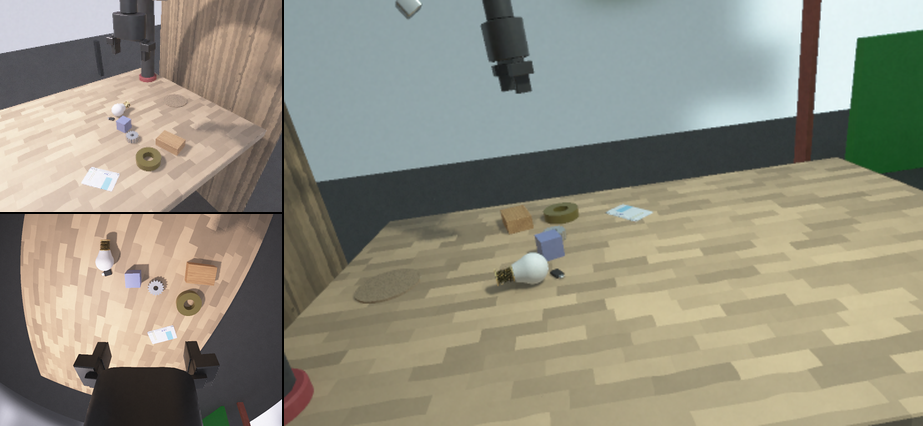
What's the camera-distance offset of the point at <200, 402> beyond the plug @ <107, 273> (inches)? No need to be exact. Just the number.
74
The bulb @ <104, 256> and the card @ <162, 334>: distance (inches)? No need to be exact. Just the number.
12
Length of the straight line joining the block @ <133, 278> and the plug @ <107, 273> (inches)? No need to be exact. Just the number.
3
